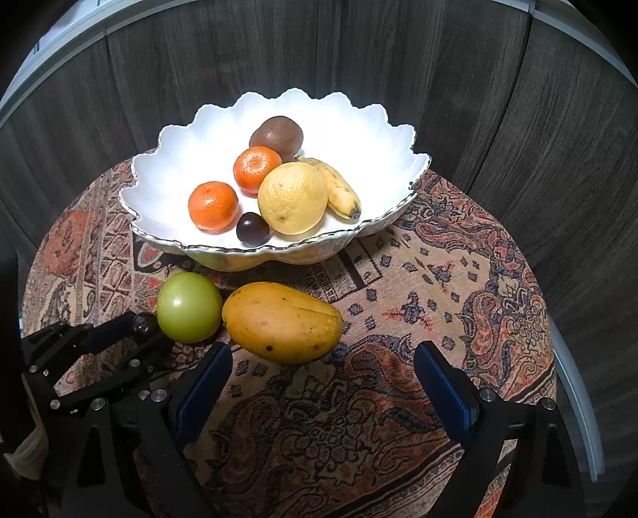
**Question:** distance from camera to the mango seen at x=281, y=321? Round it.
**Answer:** 5 in

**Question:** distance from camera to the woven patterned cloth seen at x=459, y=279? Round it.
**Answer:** 7 in

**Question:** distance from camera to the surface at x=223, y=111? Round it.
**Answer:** 10 in

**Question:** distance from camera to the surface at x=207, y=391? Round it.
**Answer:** 3 in

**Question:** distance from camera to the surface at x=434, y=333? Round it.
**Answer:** 6 in

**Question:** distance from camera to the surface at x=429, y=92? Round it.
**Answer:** 10 in

